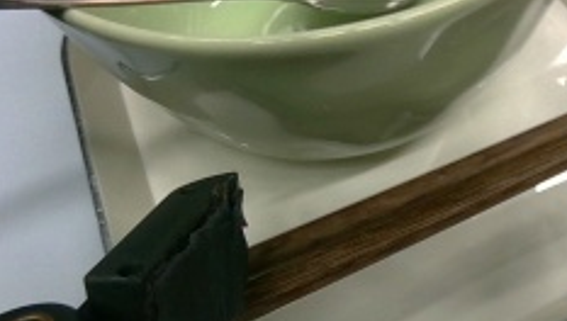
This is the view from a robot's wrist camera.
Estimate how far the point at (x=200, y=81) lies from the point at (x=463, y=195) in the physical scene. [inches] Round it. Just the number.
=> 2
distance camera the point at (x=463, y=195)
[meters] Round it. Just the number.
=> 0.10
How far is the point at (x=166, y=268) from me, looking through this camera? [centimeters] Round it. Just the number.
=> 7
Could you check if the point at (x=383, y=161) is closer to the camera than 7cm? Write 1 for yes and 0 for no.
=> 0
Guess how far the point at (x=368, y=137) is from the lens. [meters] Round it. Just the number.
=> 0.11
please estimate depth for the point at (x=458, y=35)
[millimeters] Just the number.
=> 81
